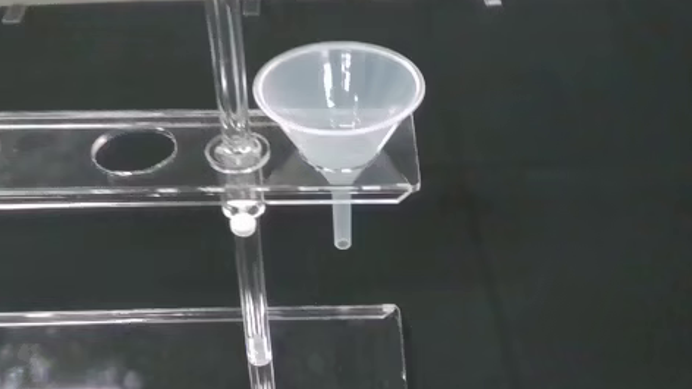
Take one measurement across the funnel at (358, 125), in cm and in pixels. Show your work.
Physical size: about 7.4 cm
Opposite edges: (302, 157), (425, 88)
Size in pixels = sqrt((425 - 302)^2 + (157 - 88)^2) = 141 px
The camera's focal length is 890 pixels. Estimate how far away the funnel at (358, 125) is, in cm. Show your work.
Depth = focal length * physical size / size in pixels = 890 * 7.4 / 141 = 46.7 cm
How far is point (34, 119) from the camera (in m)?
0.514
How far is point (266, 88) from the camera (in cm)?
47.1
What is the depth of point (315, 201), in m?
0.471
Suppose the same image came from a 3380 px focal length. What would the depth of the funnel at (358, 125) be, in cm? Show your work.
Depth = focal length * physical size / size in pixels = 3380 * 7.4 / 141 = 177.4 cm
